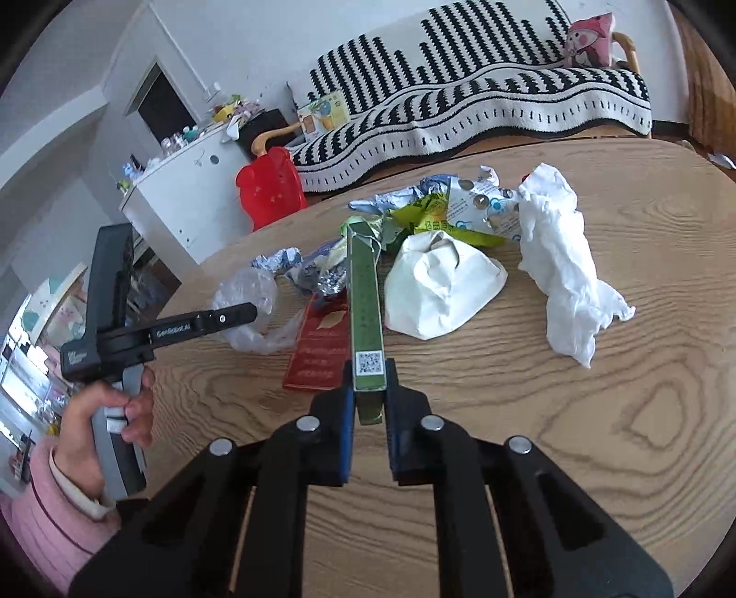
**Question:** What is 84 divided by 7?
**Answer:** 84 divided by 7 is 12.

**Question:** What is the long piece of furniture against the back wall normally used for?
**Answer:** It is normally used for sitting or lounging on.

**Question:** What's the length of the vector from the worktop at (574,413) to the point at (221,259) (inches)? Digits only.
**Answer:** 25.8

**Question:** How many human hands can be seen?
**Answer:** One human hand can be seen.

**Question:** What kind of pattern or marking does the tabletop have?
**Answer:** Wood grain

